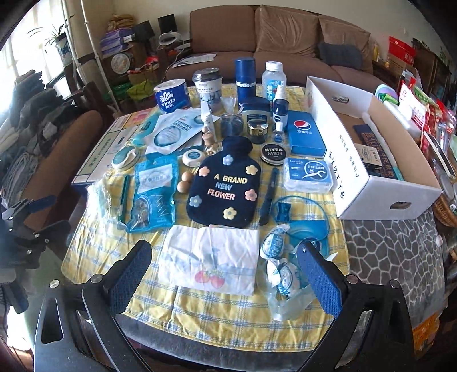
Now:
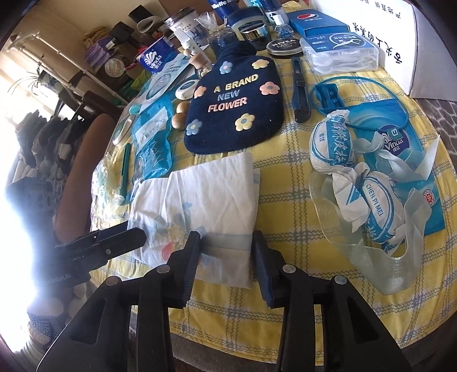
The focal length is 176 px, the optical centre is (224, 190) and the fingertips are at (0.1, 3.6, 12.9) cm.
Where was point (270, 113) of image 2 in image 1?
[246, 214]
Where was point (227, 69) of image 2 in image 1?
[228, 162]
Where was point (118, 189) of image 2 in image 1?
[116, 214]
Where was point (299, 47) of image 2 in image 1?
[282, 160]
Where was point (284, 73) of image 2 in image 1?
[263, 180]
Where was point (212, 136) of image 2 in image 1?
[207, 214]
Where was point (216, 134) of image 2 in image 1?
[210, 213]
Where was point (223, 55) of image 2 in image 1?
[228, 147]
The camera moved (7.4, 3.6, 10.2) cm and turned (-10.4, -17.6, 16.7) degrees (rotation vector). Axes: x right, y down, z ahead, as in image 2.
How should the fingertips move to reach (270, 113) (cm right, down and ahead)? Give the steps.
In image 1: (246, 214)
Lens distortion: too large to triangulate
Depth ≈ 14.1 cm
Right of the camera ≈ 4.1 cm
Down from the camera ≈ -6.7 cm
From the fingertips = (right, down, depth) − fingertips = (4.1, -6.7, 14.1) − (0.1, 3.6, 12.9) = (4.0, -10.3, 1.2) cm
Between the fingers? no
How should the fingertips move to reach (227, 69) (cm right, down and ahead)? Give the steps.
In image 1: (228, 162)
Lens distortion: too large to triangulate
Depth ≈ 18.8 cm
Right of the camera ≈ 0.4 cm
Down from the camera ≈ -15.5 cm
From the fingertips = (right, down, depth) − fingertips = (0.4, -15.5, 18.8) − (0.1, 3.6, 12.9) = (0.3, -19.1, 5.9) cm
Between the fingers? no
